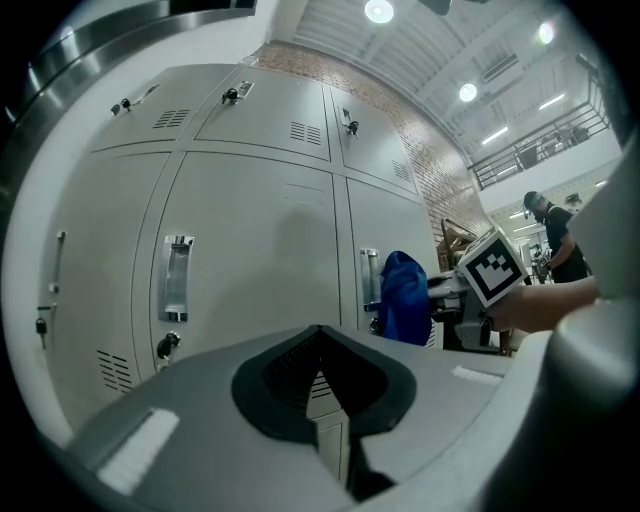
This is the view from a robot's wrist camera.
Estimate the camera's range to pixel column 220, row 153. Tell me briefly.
Pixel column 220, row 153 appears at a camera distance of 19.5cm.
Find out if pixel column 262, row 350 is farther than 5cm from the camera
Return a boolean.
True
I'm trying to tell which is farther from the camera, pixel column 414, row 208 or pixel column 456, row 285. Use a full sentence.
Of pixel column 414, row 208 and pixel column 456, row 285, the camera is farther from pixel column 414, row 208.
